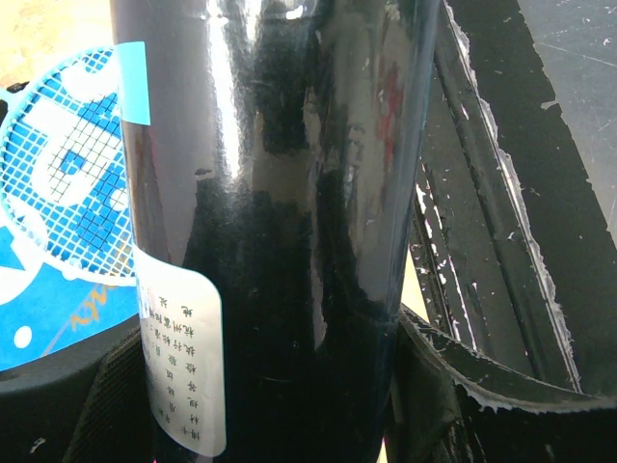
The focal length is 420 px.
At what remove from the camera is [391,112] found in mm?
71

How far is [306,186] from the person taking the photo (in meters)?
0.07

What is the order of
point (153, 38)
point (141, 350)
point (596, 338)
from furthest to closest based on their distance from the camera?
point (596, 338), point (141, 350), point (153, 38)

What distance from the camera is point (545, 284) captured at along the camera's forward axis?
26.4 centimetres

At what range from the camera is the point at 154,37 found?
2.55 inches

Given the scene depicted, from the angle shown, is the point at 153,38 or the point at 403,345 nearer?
the point at 153,38

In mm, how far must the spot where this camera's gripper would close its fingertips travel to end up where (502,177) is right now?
209

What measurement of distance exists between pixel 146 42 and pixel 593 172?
300mm

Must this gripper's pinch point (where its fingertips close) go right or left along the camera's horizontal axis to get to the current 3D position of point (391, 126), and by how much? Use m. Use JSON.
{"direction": "right", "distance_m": 0.022}

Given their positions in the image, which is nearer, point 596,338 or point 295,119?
point 295,119

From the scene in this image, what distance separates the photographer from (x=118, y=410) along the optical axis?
0.09 m

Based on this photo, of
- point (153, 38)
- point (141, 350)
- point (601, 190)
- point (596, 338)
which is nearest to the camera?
point (153, 38)

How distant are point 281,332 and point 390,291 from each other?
0.03m

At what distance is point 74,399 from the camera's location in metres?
0.07

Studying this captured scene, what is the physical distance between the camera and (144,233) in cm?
7.9

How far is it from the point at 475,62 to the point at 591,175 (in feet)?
0.38

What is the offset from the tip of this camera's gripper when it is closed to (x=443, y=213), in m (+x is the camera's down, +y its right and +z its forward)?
(-0.039, 0.103, 0.143)

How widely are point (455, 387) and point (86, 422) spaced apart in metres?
0.07

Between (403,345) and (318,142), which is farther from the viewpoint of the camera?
(403,345)

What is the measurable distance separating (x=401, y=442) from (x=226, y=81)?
0.353 ft

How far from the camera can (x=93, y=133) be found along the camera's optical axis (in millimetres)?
350

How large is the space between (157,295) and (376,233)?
0.144ft

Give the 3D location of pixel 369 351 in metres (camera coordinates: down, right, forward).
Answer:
(0.025, 0.013, 0.086)

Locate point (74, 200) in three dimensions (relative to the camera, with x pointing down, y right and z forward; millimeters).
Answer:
(-25, -191, 335)

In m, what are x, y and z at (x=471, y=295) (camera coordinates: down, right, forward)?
(0.042, 0.108, 0.273)

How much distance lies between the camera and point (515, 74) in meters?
0.30

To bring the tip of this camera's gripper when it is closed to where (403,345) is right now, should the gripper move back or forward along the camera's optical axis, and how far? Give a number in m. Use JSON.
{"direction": "back", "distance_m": 0.036}
